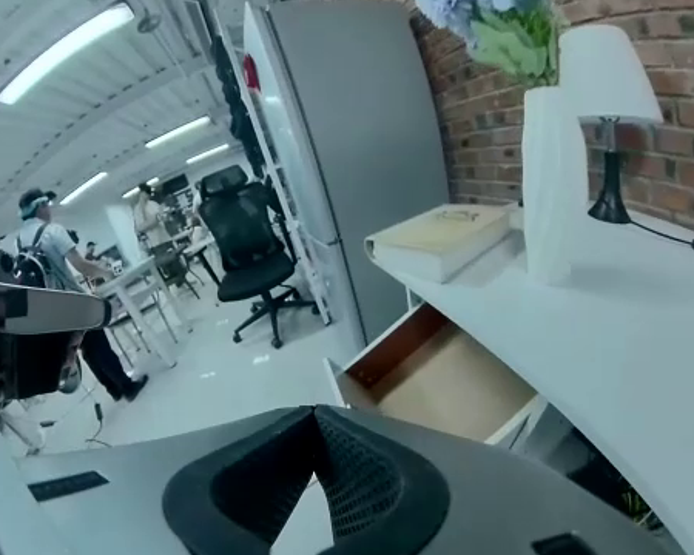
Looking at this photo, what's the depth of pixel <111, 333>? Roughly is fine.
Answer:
1.3 m
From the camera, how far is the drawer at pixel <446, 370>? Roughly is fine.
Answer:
0.5 m
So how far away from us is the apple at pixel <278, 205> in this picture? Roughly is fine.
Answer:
no apple in view
